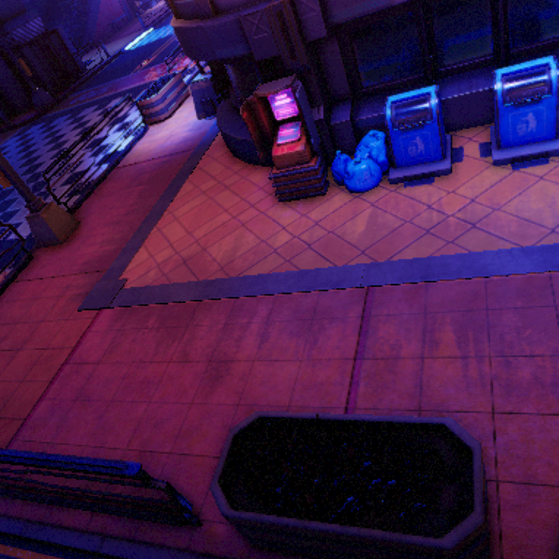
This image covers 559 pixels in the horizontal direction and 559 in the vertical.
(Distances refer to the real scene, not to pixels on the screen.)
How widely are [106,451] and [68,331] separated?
3.20m

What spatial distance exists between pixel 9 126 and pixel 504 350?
93.7 feet

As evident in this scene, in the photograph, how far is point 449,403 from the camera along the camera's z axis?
483 centimetres

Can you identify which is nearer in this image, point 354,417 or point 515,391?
point 354,417

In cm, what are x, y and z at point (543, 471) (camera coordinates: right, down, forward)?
(231, 169, 404)

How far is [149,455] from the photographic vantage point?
567 centimetres

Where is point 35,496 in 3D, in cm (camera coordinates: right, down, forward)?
(-304, 272, 569)

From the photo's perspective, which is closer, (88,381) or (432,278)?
(432,278)

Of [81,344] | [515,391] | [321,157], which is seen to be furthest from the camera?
[321,157]

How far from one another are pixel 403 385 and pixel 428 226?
287 centimetres

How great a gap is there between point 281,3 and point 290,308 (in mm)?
4925

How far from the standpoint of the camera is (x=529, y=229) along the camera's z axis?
6.30 metres

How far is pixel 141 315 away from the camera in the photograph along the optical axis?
799 cm

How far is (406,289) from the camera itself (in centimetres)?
627

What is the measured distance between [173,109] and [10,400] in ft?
38.5

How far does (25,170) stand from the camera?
61.1 ft

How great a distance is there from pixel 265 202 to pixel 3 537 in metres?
6.81

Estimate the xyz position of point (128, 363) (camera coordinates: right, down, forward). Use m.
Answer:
(-2.34, 1.31, 7.15)

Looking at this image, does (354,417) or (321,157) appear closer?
(354,417)

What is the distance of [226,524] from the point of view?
4.67 meters

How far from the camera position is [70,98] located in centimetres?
2650

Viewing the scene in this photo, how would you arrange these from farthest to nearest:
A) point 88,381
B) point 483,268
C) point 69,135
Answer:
1. point 69,135
2. point 88,381
3. point 483,268

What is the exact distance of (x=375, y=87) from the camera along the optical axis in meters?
9.27
